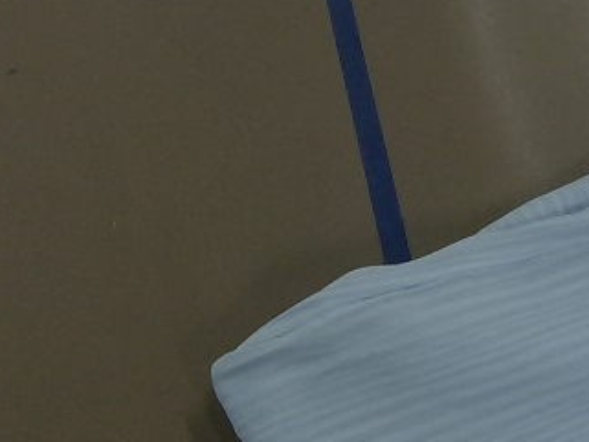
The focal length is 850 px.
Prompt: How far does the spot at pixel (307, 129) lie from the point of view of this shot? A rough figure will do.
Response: It's roughly 335 mm from the lens.

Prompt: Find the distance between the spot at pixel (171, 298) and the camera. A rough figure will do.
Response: I'd say 318 mm.

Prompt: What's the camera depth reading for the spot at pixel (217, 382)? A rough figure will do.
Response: I'd estimate 287 mm.

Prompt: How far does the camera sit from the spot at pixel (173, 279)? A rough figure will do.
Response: Close to 321 mm.

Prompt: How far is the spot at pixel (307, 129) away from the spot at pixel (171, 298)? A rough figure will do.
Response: Estimated: 83 mm.

